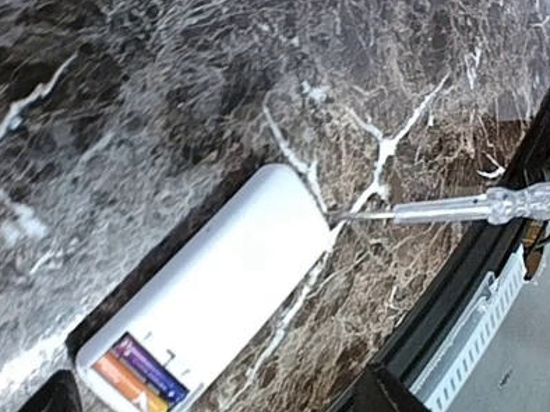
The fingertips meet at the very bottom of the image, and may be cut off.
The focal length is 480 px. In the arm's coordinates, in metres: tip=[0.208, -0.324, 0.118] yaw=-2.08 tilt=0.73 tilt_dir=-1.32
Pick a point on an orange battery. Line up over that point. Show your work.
Orange battery: at (106, 366)
Where the gripper would land: (72, 287)
Error right in the picture ≈ 0.008 m
Error up in the picture ≈ -0.031 m
Picture right, in the arm's axes = (cos(yaw), sin(yaw)) = (cos(-2.08), sin(-2.08)) = (-0.487, -0.873)
Picture up, in the arm's axes = (-sin(yaw), cos(yaw)) = (0.873, -0.487)
Move = error right · picture right + error up · picture up = 0.008 · (-0.487, -0.873) + (-0.031) · (0.873, -0.487) = (-0.031, 0.008) m
Target = tip + move = (0.208, -0.324) + (-0.031, 0.008) = (0.177, -0.316) m
Distance to move = √((-0.031)² + 0.008²) = 0.032 m
Already lined up (within 0.02 m)? 0.032 ≥ 0.02, so no
